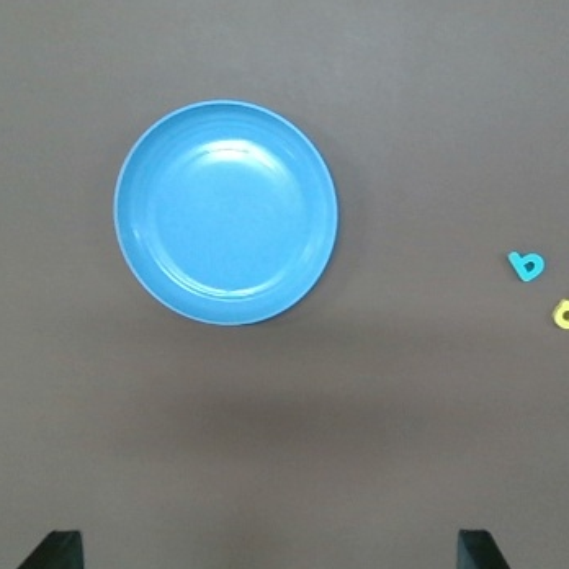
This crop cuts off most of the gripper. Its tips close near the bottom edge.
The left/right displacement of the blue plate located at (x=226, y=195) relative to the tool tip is 7cm left.
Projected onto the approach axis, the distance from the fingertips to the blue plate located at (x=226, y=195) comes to 42cm.
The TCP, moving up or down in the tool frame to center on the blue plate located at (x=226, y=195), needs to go 12cm up.
